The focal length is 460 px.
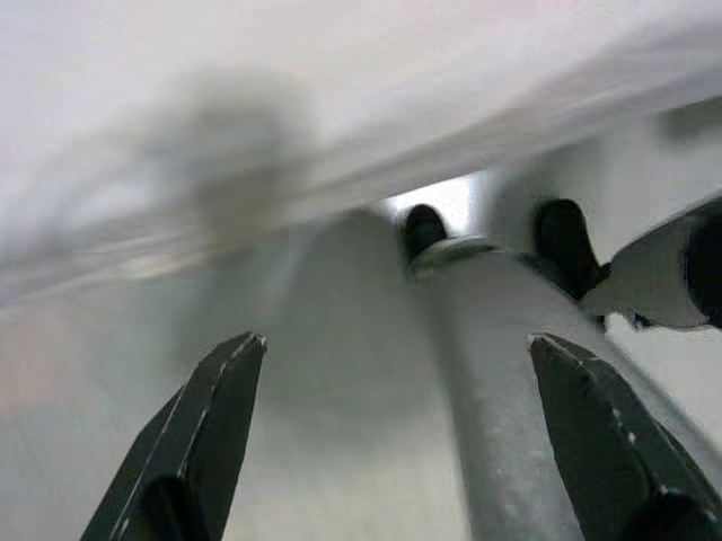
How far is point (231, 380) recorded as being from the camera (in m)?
0.089

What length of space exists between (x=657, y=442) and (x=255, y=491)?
2.262 ft

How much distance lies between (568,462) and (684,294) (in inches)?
11.38

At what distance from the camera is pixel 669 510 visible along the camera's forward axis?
0.214 feet

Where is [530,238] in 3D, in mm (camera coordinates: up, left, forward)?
(41, -223, 622)

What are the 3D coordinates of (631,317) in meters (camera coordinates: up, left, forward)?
(-0.042, -0.227, 0.392)

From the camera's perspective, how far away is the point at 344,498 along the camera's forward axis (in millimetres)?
684

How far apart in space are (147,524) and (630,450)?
73 millimetres

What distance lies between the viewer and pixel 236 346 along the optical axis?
0.097 metres

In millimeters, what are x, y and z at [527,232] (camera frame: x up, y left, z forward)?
(48, -218, 620)

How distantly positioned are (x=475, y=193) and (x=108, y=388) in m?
0.557

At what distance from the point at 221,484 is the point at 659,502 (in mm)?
69

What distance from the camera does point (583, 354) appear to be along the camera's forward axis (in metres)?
0.093

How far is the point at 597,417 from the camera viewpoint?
8.1cm

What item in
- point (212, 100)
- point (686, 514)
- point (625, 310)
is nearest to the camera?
point (686, 514)

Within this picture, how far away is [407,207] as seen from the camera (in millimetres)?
615

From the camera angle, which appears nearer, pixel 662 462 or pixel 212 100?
pixel 662 462

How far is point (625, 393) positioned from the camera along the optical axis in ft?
0.265

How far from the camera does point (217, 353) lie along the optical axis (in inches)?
3.63

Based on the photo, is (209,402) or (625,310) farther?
(625,310)

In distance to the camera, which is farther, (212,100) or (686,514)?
(212,100)

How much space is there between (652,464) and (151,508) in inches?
2.89

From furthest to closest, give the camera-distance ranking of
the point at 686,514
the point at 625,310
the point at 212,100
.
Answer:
the point at 625,310
the point at 212,100
the point at 686,514
